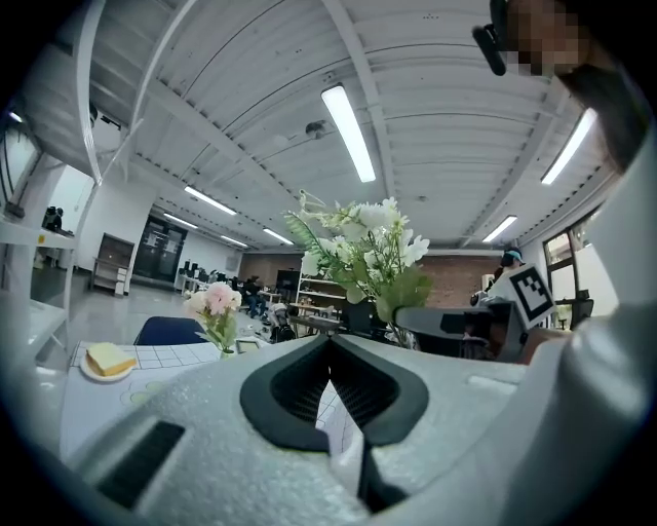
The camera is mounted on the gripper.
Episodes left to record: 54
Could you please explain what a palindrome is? A palindrome is a word or phrase that reads the same forwards and backwards.
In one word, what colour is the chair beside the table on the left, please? Blue
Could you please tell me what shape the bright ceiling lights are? The ceiling lights are long, narrow rectangles.
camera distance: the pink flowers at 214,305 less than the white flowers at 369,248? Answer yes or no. No
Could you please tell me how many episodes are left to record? 54 episodes
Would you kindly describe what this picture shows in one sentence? A wide-angle view past a gripper with dark fingers shows flowers and a plate of food on a table in a large, open workspace, with a person partly visible at the upper right.
